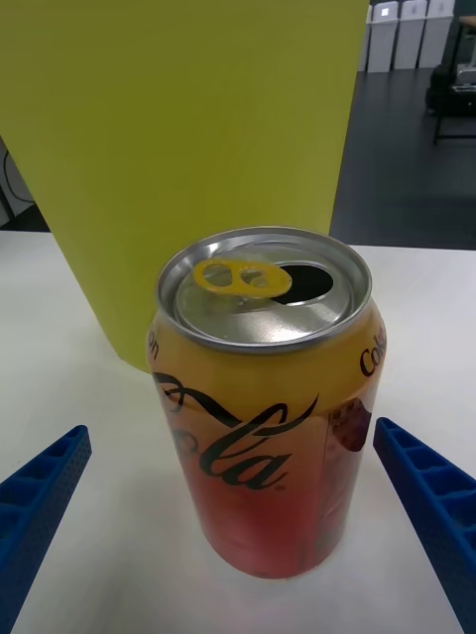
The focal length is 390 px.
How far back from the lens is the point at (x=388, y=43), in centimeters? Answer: about 343.6 cm
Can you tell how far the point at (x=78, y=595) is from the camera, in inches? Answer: about 5.9 in
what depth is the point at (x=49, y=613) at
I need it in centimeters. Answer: about 14.5 cm
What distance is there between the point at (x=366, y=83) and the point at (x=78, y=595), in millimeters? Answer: about 4497 mm
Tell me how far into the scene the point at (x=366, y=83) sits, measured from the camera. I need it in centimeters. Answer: about 371.5 cm
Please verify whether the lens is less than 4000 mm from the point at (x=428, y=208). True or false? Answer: true
